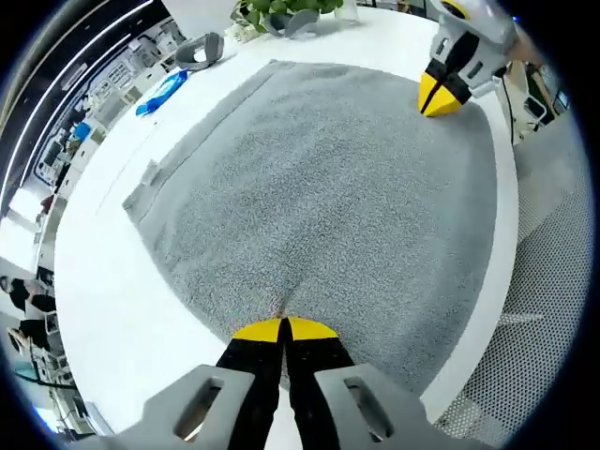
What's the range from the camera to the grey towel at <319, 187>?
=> Estimated at 14.6 cm.
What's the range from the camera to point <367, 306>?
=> Estimated at 10.6 cm.
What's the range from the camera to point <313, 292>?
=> Estimated at 11.8 cm.
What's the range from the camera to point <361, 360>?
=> Estimated at 9.6 cm.
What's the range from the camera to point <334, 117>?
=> Estimated at 17.2 cm.
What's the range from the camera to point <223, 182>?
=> Estimated at 16.9 cm.
